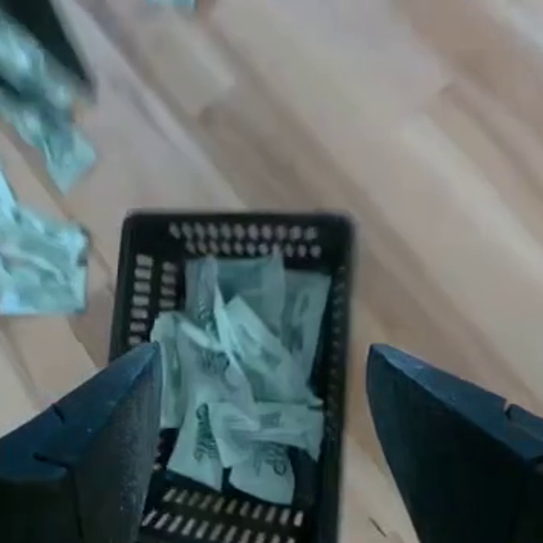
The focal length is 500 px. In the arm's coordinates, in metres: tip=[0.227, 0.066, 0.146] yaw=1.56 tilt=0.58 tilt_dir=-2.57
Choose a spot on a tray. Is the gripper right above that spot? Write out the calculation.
Tray: pixel (240, 245)
Going straight down, the gripper lands at: (339, 348)
Error right in the image ~ -0.051 m
Error up in the image ~ 0.051 m
Image right, in the arm's axes = (cos(yaw), sin(yaw)) = (cos(1.56), sin(1.56)) = (0.011, 1.000)
Image up, in the arm's axes = (-sin(yaw), cos(yaw)) = (-1.000, 0.011)
Move = error right * image right + error up * image up = -0.051 * (0.011, 1.000) + 0.051 * (-1.000, 0.011) = (-0.052, -0.050) m
Target = tip + move = (0.227, 0.066) + (-0.052, -0.050) = (0.175, 0.016) m
Distance to move = sqrt((-0.052)**2 + (-0.050)**2) = 0.072 m
Lined up (within 0.02 m)? 0.072 >= 0.02, so no
